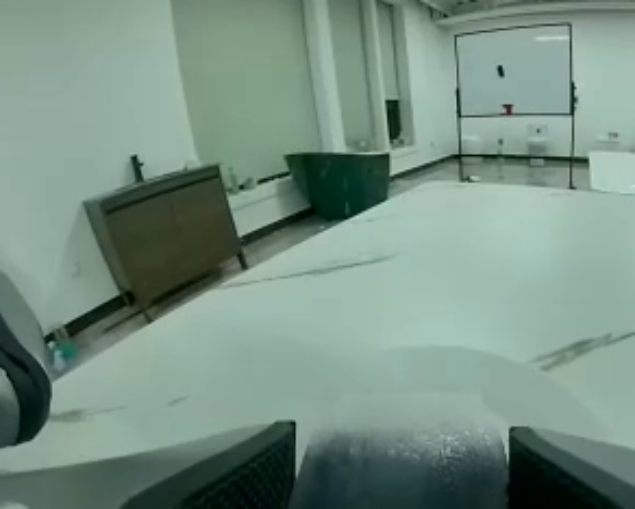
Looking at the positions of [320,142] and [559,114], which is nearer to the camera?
[559,114]

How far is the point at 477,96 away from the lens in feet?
9.723

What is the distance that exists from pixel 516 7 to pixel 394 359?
604.4 cm

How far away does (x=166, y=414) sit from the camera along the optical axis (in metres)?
0.183

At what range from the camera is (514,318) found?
0.189 m

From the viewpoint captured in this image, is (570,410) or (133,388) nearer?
(570,410)

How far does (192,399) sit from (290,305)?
0.349 ft

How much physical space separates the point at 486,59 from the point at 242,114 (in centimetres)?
244.2

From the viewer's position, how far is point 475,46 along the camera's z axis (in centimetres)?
274.8

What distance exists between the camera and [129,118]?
7.046 feet

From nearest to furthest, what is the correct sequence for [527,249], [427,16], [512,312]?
[512,312] → [527,249] → [427,16]

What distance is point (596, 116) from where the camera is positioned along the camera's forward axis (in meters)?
3.641

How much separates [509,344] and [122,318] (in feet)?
8.248

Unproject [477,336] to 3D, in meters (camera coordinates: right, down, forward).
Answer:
(0.099, 0.052, 0.184)

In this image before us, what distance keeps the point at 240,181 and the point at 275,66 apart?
1.221 m

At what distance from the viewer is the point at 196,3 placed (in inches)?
94.75

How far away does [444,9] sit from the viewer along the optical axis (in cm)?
447.2

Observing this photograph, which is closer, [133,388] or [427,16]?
[133,388]

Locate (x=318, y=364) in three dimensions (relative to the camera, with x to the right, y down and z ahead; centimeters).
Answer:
(-0.1, 6.7, 19.8)

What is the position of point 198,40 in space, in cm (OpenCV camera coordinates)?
(-105.5, -174.6, 250.9)

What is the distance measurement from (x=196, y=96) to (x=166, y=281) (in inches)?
61.05

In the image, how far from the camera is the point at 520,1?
12.125ft

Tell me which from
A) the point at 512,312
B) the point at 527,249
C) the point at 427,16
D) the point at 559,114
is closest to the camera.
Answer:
the point at 512,312
